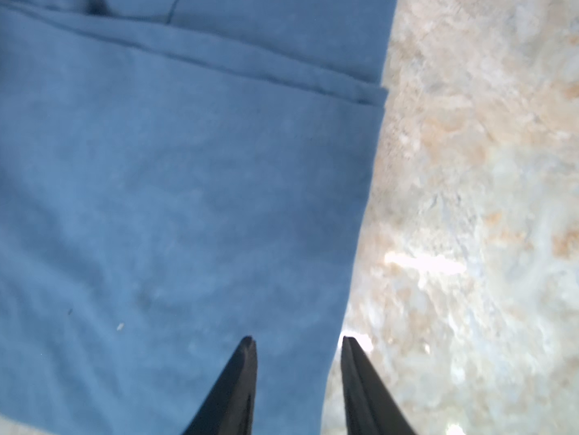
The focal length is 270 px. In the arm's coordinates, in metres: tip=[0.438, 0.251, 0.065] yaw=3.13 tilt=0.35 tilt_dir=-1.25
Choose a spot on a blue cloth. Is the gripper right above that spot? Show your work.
Blue cloth: pixel (158, 98)
Spot straight below the gripper: (318, 286)
Error right in the picture: about -0.078 m
Error up in the picture: about 0.088 m
Picture right, in the arm's axes = (cos(yaw), sin(yaw)) = (cos(3.13), sin(3.13)) = (-1.000, 0.012)
Picture up, in the arm's axes = (-sin(yaw), cos(yaw)) = (-0.012, -1.000)
Move = error right * picture right + error up * picture up = -0.078 * (-1.000, 0.012) + 0.088 * (-0.012, -1.000) = (0.077, -0.089) m
New position = tip + move = (0.438, 0.251) + (0.077, -0.089) = (0.515, 0.162) m
Distance to move = sqrt(0.077^2 + (-0.089)^2) = 0.118 m
Lined up (within 0.02 m)? 0.118 >= 0.02, so no
